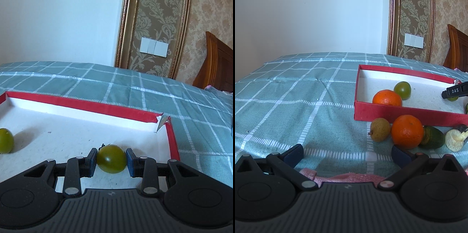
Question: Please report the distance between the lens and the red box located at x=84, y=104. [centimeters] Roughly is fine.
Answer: 21 cm

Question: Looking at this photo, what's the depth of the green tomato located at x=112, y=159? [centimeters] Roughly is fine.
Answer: 12 cm

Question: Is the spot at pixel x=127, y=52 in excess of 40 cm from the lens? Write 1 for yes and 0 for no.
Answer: 1

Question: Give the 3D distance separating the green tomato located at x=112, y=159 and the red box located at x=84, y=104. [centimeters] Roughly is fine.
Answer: 12 cm

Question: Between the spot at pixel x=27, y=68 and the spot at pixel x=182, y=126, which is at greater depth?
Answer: the spot at pixel x=27, y=68

